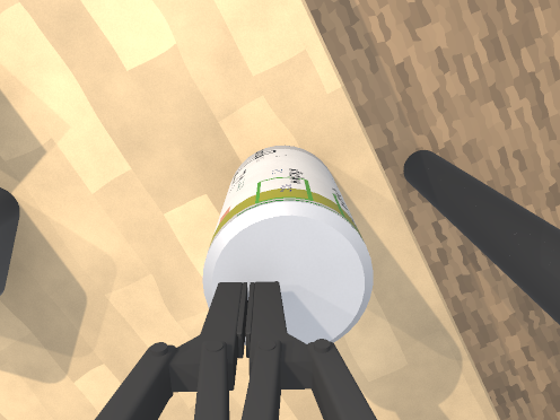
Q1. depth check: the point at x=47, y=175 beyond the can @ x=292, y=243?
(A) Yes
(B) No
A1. A

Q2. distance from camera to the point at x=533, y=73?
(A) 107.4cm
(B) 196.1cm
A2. A

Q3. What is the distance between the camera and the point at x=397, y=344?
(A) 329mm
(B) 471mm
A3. A

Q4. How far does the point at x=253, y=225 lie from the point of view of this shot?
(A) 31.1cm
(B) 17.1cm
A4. B

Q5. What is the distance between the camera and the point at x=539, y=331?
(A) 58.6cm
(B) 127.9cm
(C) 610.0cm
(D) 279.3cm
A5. B

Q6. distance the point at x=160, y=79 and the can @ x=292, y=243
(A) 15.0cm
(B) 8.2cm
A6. A

